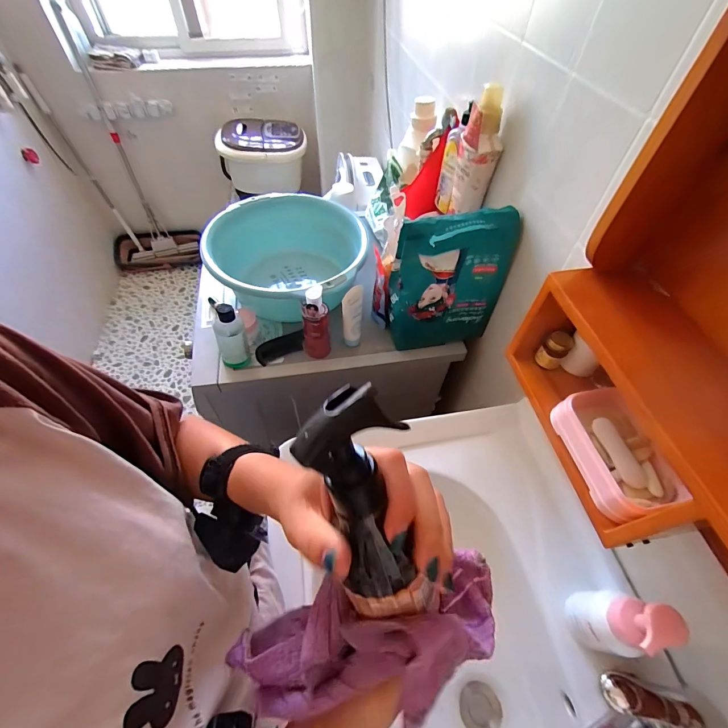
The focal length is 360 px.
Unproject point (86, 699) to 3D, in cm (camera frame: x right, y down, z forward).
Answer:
(-14.0, 16.9, 18.2)

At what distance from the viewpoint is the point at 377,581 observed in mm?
184

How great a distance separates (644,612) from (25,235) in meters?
1.97

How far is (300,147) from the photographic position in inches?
60.89

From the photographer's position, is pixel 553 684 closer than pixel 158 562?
No

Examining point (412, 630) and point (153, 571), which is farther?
point (153, 571)

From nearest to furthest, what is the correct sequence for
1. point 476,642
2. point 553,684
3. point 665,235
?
point 476,642, point 665,235, point 553,684

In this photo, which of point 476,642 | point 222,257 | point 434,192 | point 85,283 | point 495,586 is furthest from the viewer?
point 85,283

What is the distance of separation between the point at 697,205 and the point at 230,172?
1.72 m

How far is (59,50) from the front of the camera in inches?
52.10

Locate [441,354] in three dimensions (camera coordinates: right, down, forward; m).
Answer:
(0.168, -0.020, 0.783)

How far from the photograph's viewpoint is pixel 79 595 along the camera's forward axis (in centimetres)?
19.2

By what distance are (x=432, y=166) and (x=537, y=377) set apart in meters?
0.54

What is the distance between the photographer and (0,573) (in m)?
0.17

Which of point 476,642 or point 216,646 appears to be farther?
point 216,646

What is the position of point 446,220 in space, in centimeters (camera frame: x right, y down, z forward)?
(13.1, -22.9, 57.7)

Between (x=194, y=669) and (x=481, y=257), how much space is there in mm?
643

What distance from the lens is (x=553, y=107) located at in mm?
521

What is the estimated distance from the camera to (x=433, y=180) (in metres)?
0.78

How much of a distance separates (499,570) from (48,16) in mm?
2132

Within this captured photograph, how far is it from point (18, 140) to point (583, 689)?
6.843ft

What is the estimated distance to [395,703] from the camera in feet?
0.69

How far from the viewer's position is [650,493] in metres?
0.35
